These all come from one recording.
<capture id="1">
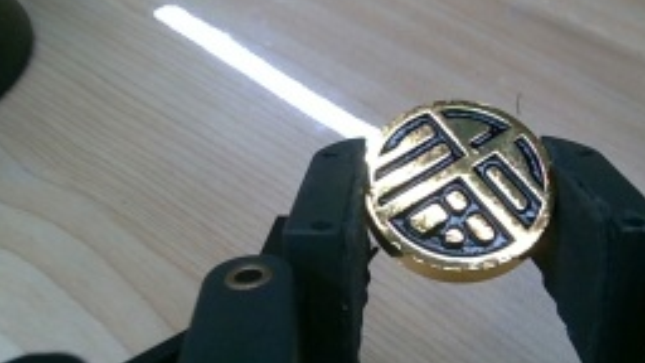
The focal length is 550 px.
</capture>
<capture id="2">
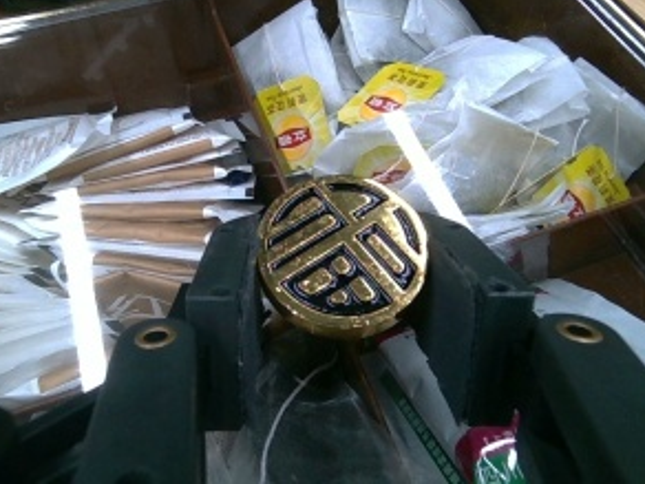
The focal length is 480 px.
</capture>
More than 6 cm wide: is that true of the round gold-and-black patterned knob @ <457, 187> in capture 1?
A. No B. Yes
A
